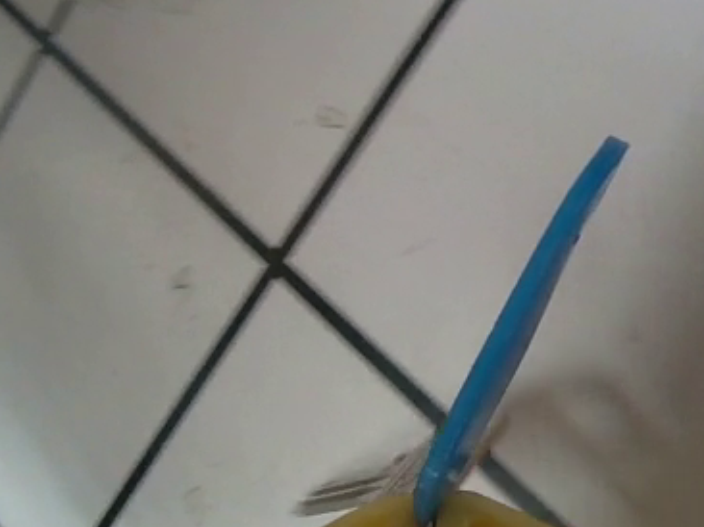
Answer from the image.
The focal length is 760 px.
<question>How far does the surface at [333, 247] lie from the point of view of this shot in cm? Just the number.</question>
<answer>14.9</answer>
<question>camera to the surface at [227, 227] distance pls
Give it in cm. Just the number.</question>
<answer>16.4</answer>
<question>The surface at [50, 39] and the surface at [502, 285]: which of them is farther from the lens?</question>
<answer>surface at [50, 39]</answer>
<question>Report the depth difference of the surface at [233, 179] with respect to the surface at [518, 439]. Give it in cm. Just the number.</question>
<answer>4.0</answer>
